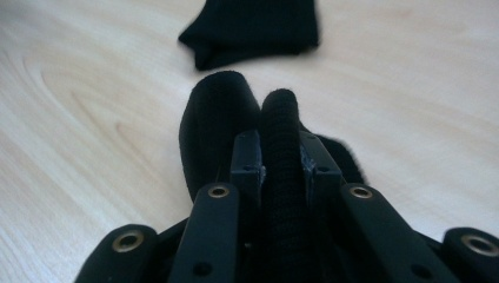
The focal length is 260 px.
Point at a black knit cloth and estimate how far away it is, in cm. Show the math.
Location: (241, 30)
Edges: (179, 39), (315, 16)
Size in the image = sqrt((315 - 179)**2 + (39 - 16)**2) = 138 px
Actual size ~ 9.9 cm
Depth = focal length * actual size / size in the image = 260 * 9.9 / 138 = 18.7 cm
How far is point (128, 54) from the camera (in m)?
0.20
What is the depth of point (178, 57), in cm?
19.4
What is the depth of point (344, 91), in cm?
17.1
